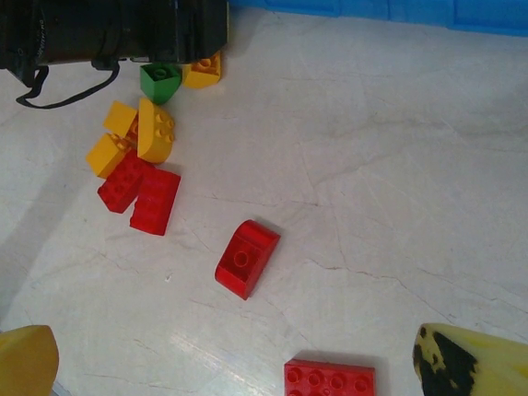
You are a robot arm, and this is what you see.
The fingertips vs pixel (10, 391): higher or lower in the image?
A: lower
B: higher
B
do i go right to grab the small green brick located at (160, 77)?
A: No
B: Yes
A
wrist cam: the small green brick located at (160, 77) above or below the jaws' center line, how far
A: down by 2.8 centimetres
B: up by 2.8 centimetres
B
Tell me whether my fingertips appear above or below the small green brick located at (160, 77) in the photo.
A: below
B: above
A
